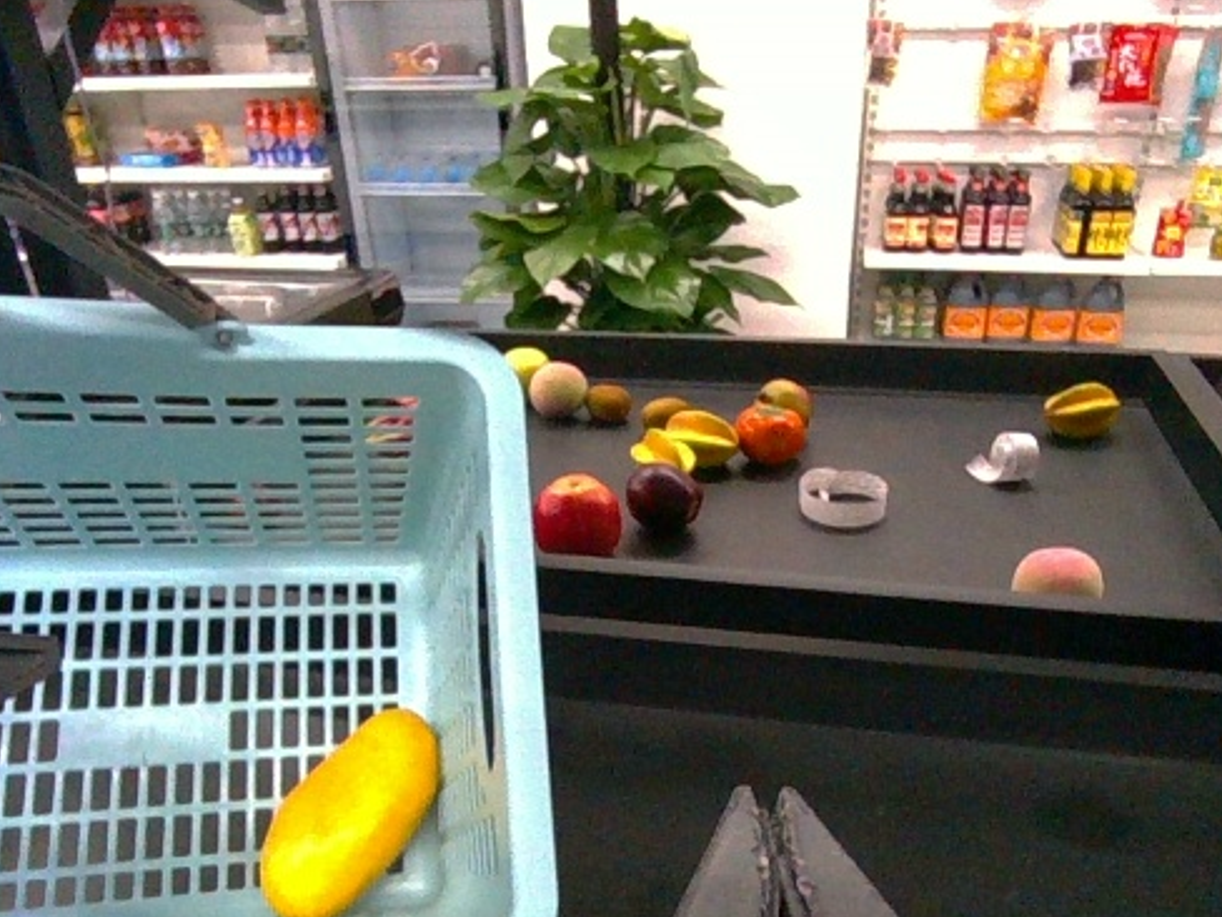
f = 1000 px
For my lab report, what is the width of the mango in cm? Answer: 6.6 cm
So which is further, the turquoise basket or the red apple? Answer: the red apple
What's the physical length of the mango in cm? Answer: 11.7 cm
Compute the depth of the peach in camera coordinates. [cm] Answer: 92.1 cm
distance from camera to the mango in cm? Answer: 50.5 cm
